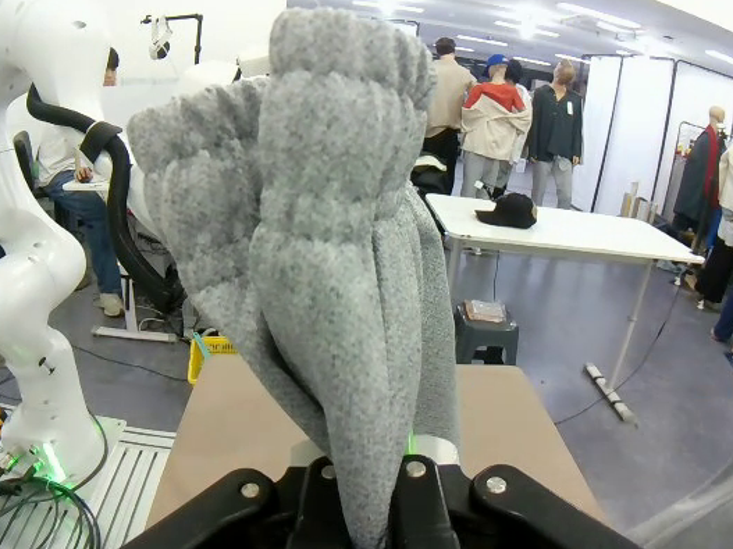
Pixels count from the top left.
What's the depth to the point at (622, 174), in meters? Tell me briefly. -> 5.19 m, roughly.
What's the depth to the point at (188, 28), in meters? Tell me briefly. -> 2.31 m, roughly.
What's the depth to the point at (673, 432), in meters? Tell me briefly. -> 2.01 m, roughly.
